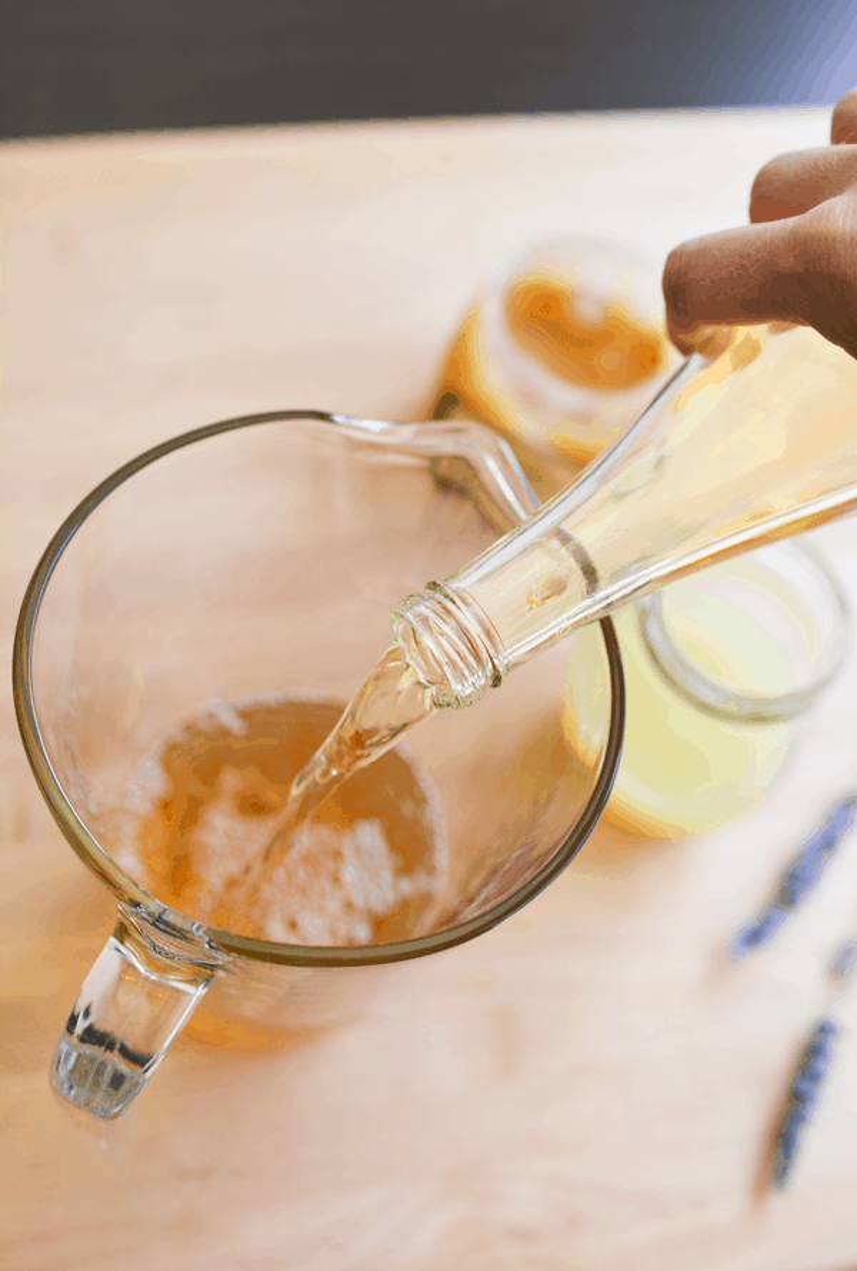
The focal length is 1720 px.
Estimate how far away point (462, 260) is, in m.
0.585
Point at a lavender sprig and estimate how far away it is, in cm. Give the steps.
Location: (802, 1098)
Opposite edges: (774, 1187), (829, 1018)
Span in pixels = √((829 − 774)² + (1187 − 1018)²) = 178 px
True span ≈ 5.0 cm
Depth = focal length × true span ÷ span in pixels = 1720 × 5.0 ÷ 178 = 48.3 cm
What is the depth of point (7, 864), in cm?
47.8
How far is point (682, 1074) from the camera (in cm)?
48.6
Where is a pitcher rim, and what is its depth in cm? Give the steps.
Location: (226, 937)
Opposite edges: (33, 573), (526, 903)
Span in pixels = √((526 − 33)² + (903 − 573)²) = 593 px
True span ≈ 13.0 cm
Depth = focal length × true span ÷ span in pixels = 1720 × 13.0 ÷ 593 = 37.7 cm
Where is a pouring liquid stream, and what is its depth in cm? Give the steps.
Location: (337, 764)
Opposite edges: (226, 918), (412, 667)
Span in pixels = √((412 − 226)² + (918 − 667)²) = 312 px
True span ≈ 7.9 cm
Depth = focal length × true span ÷ span in pixels = 1720 × 7.9 ÷ 312 = 43.6 cm
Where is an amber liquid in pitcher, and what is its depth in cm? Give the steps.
Location: (320, 848)
Opposite edges: (137, 783), (443, 880)
Span in pixels = √((443 − 137)² + (880 − 783)²) = 321 px
True span ≈ 8.7 cm
Depth = focal length × true span ÷ span in pixels = 1720 × 8.7 ÷ 321 = 46.6 cm
